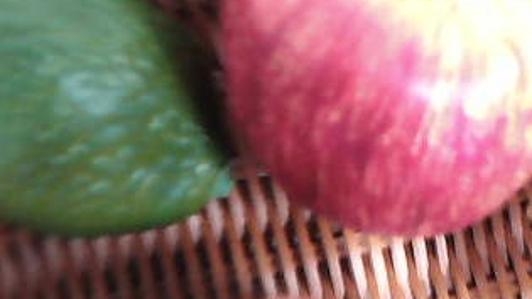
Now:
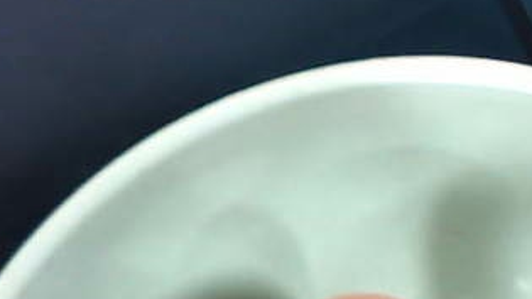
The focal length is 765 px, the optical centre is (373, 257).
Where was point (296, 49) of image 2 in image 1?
out of view
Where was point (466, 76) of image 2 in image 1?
out of view
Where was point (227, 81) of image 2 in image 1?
out of view
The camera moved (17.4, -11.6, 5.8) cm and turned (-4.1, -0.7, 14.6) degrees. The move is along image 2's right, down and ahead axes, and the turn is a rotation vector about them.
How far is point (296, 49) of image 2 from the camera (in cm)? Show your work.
In image 1: out of view, so can't triangulate
Estimated depth ≈ 15.4 cm
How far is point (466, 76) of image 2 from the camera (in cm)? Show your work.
In image 1: out of view, so can't triangulate
Estimated depth ≈ 10.0 cm
